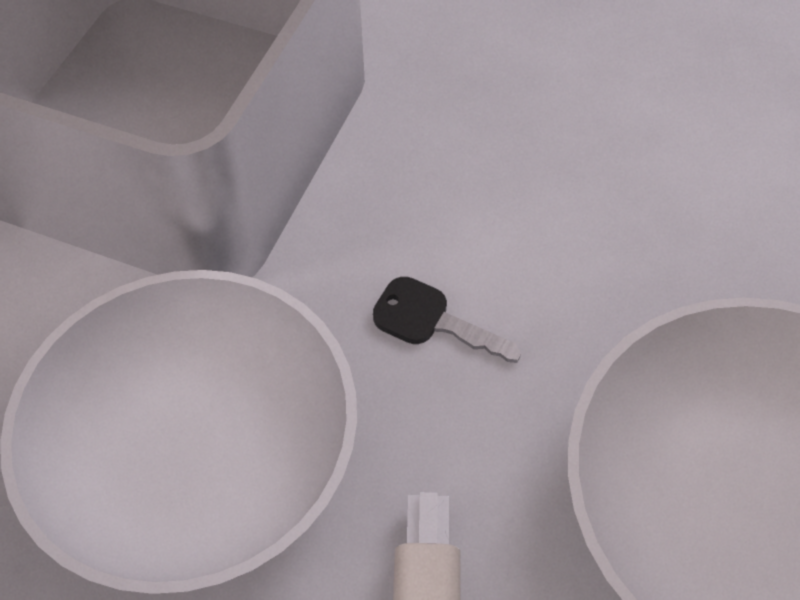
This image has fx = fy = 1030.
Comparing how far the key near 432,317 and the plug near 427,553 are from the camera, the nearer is the plug.
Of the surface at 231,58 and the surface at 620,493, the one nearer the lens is the surface at 620,493.
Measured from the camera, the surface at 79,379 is 31.0 centimeters away.
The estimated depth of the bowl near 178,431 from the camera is 30.9 centimeters.
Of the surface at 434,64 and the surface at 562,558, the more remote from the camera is the surface at 434,64.
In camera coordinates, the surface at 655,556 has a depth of 28.5 centimeters.
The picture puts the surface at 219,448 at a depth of 30.6 centimeters.
